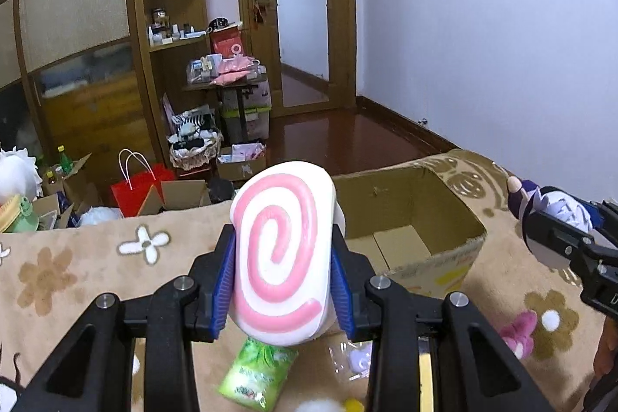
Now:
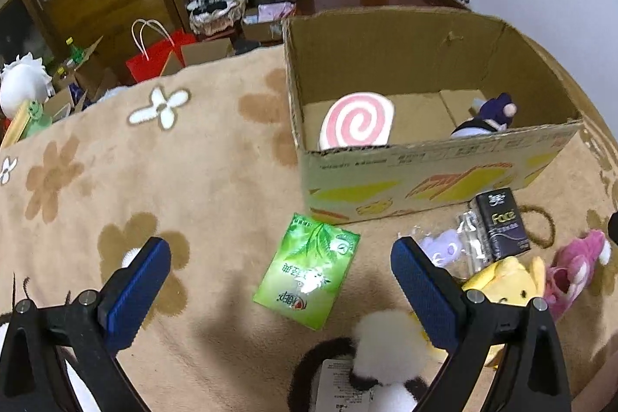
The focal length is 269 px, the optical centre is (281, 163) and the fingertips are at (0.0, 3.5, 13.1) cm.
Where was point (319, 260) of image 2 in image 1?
[266, 366]
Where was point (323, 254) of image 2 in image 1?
[268, 362]
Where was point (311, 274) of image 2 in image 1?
[260, 375]
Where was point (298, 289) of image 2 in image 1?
[250, 384]
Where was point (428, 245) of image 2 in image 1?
[354, 356]
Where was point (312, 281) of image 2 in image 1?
[261, 379]
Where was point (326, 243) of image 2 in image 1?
[271, 355]
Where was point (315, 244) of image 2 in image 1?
[263, 355]
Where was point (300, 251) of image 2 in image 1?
[252, 360]
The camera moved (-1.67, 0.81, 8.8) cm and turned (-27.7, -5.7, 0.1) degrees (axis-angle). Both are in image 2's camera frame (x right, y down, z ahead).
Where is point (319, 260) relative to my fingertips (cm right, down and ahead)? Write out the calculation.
Match in image 1: (266, 366)
Lens distortion: too large to triangulate
Estimated depth ≈ 17.3 cm
Right of the camera ≈ 2.6 cm
Down from the camera ≈ 6.6 cm
Offset = (right, down, depth) - fingertips = (2.6, 6.6, 17.3) - (0.0, 3.5, 13.1) = (2.6, 3.1, 4.2) cm
Would closing now pinch that exact spot? no
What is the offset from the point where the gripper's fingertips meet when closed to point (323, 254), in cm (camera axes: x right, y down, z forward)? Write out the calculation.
Match in image 1: (268, 362)
Lens distortion: too large to triangulate
Estimated depth ≈ 17.5 cm
Right of the camera ≈ 2.9 cm
Down from the camera ≈ 6.2 cm
Offset = (right, down, depth) - fingertips = (2.9, 6.2, 17.5) - (0.0, 3.5, 13.1) = (2.9, 2.7, 4.4) cm
Would closing now pinch that exact spot? no
